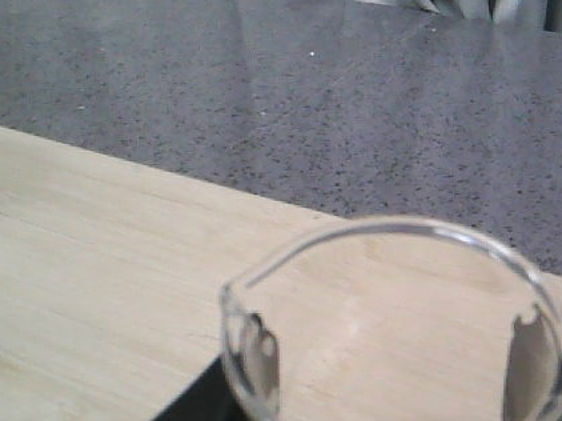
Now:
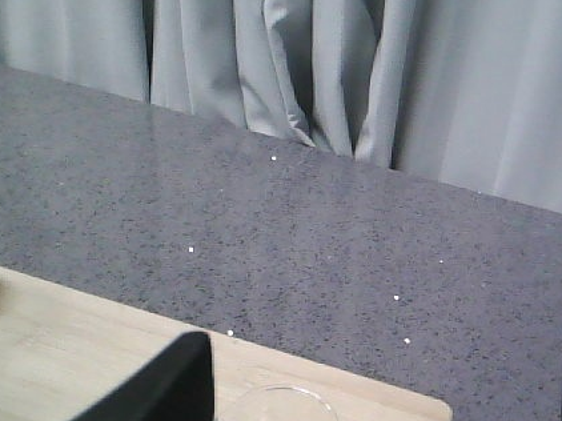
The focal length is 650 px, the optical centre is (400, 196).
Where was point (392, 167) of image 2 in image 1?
[547, 28]
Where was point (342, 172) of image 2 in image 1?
[478, 35]
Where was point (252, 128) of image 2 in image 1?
out of view
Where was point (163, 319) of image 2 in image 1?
[201, 183]
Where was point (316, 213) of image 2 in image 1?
[444, 76]
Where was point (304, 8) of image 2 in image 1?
out of view
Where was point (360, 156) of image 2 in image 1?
[500, 18]
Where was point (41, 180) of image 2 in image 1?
[80, 47]
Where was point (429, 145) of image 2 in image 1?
out of view
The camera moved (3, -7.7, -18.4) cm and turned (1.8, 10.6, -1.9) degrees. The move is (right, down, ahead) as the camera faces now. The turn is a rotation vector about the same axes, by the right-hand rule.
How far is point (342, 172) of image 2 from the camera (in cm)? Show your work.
In image 1: (478, 35)
Lens distortion: small
Without the rotation = (478, 35) rotated by (-1.8, -10.6, 1.9) degrees = (362, 58)
Parallax in y = 58 − 172 = -114 px
Pixels from centre = 58 − 196 = -138 px
Depth = (focal length × move down − pixels from centre × move ahead) / parallax = (650 × (-7.7) − (-138) × (-18.4)) / (-114) = (-5005 − 2539.2) / (-114) = -7544.2 / (-114) = 66.2 cm
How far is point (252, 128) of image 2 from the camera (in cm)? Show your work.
In image 1: out of view, so can't triangulate
Depth by eye ≈ 72.4 cm
